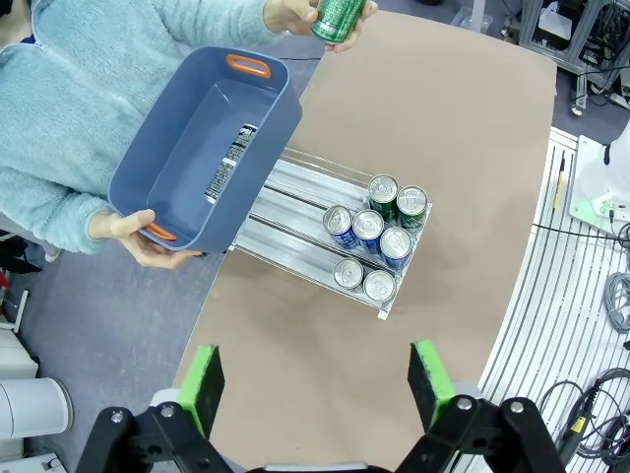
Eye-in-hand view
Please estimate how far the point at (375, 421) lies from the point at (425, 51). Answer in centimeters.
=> Roughly 85.7 cm.
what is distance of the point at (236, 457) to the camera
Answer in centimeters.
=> Approximately 66.9 cm.
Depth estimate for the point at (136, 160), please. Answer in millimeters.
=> Roughly 548 mm from the viewpoint.
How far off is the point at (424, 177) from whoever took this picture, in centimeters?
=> Approximately 71.2 cm.
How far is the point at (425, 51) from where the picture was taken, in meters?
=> I'd estimate 0.781 m.
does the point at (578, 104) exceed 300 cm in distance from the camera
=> no
